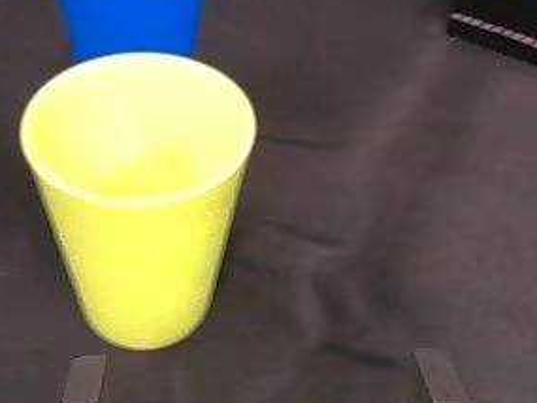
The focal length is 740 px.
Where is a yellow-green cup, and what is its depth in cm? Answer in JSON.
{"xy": [136, 140], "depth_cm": 24.4}
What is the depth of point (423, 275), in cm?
27.7
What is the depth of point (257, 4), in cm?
40.9
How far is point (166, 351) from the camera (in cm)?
24.9
